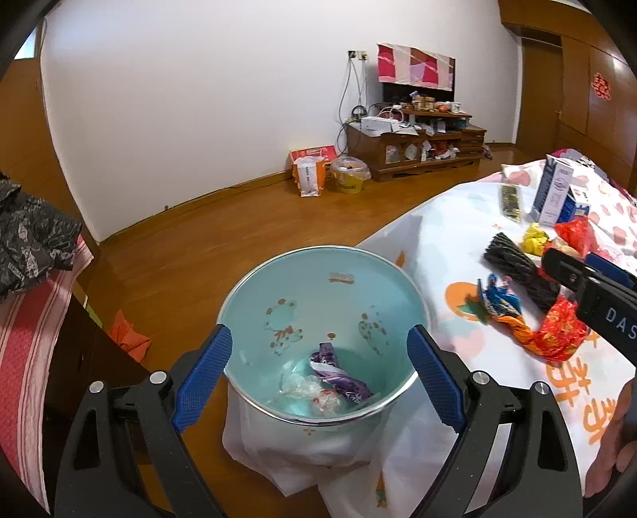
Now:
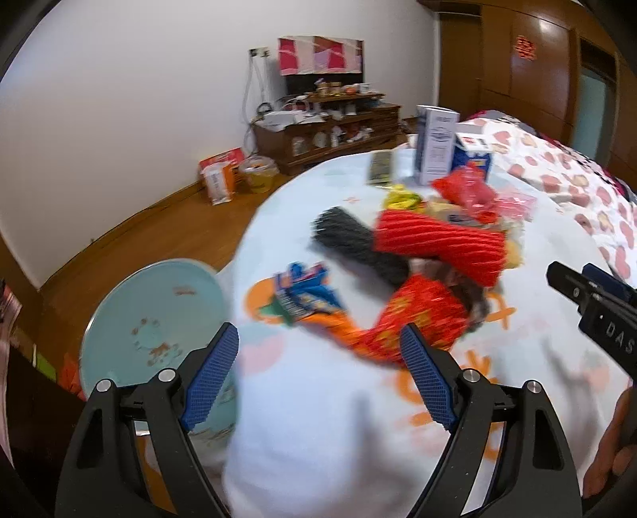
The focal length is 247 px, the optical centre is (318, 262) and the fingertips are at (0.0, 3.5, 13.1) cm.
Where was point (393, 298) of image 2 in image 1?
[550, 311]
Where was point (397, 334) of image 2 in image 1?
[554, 336]
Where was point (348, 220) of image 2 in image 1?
[514, 246]
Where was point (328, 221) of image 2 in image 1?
[500, 244]
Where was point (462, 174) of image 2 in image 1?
[581, 225]
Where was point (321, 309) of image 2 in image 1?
[512, 313]
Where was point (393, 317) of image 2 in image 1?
[551, 324]
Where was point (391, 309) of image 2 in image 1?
[549, 318]
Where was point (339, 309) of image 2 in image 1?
[519, 314]
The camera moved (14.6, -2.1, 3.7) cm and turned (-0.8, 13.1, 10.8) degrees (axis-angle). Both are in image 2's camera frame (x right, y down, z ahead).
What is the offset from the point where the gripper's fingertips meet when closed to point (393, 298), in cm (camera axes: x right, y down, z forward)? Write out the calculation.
In image 1: (550, 311)
Lens distortion: too large to triangulate
Depth by eye ≈ 17.8 cm
Right of the camera ≈ 5.7 cm
Down from the camera ≈ 2.7 cm
Offset = (right, down, depth) − fingertips = (5.7, 2.7, 17.8) − (0.0, 3.5, 13.1) = (5.7, -0.8, 4.7) cm
Between the fingers? no
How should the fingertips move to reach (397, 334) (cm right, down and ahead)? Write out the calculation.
In image 1: (554, 336)
Lens distortion: too large to triangulate
Depth by eye ≈ 15.7 cm
Right of the camera ≈ 5.4 cm
Down from the camera ≈ 4.9 cm
Offset = (right, down, depth) − fingertips = (5.4, 4.9, 15.7) − (0.0, 3.5, 13.1) = (5.4, 1.4, 2.6) cm
Between the fingers? no
